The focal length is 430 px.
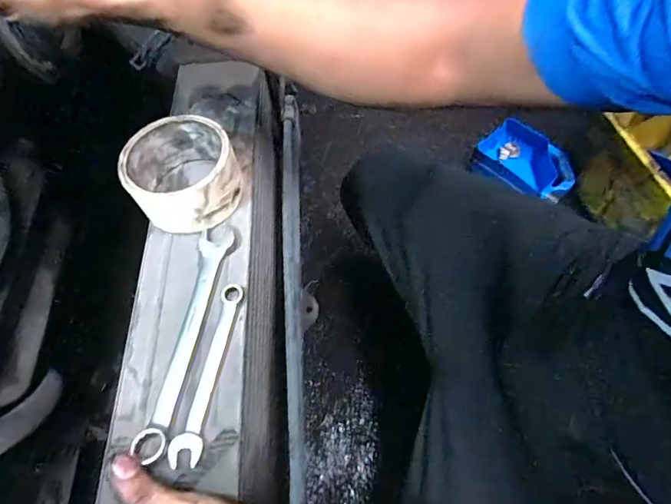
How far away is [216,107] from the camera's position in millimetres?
452

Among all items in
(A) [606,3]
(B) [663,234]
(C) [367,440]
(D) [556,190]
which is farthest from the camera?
(D) [556,190]

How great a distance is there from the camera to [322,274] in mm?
956

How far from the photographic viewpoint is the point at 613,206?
97.2 cm

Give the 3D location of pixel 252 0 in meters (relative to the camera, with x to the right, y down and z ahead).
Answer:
(-0.057, -0.172, 0.296)

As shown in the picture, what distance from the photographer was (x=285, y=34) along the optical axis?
31.0 centimetres

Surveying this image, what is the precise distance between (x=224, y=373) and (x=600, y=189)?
968 millimetres

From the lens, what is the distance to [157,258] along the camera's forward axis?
1.200ft

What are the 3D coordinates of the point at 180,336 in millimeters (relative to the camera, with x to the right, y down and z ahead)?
(-118, 64, 330)

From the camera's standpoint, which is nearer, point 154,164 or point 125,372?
point 125,372

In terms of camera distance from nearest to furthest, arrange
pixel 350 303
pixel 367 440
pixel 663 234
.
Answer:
1. pixel 663 234
2. pixel 367 440
3. pixel 350 303

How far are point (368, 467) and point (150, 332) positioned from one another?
1.813 feet

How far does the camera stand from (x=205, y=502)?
0.822 ft

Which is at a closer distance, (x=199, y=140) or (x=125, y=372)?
(x=125, y=372)

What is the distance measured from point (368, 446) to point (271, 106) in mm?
593

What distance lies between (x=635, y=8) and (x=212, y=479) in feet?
1.239

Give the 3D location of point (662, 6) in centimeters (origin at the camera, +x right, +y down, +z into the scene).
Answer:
(17.6, -13.2, 23.5)

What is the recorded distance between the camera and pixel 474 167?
1.033 m

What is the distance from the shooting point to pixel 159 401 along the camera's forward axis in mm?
301

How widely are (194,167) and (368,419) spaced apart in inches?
22.58

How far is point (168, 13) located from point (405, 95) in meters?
0.188

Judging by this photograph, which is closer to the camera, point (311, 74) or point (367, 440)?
point (311, 74)

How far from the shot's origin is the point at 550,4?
0.276 m
